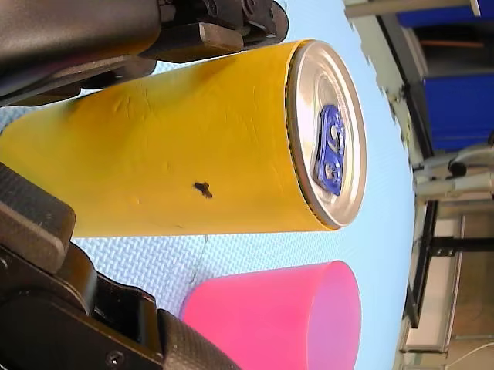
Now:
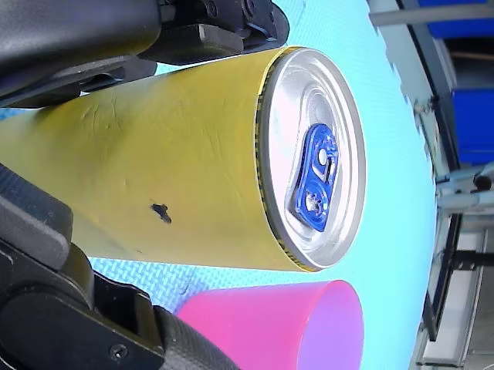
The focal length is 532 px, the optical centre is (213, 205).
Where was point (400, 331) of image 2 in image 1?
[386, 314]
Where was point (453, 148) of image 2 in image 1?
[426, 136]
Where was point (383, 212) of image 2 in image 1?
[364, 198]
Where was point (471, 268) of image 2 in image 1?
[449, 254]
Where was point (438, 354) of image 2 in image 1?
[421, 340]
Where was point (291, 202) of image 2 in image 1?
[314, 173]
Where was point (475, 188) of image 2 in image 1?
[450, 174]
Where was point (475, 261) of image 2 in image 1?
[453, 247]
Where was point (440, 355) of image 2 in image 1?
[423, 342]
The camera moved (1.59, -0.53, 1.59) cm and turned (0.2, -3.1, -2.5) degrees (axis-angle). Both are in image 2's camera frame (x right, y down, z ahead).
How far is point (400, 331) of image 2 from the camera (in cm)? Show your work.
Same point in image 1: (386, 314)
Lens distortion: too large to triangulate
Estimated depth ≈ 69.6 cm
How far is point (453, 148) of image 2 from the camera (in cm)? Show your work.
Same point in image 1: (426, 136)
Lens distortion: too large to triangulate
Estimated depth ≈ 260.2 cm
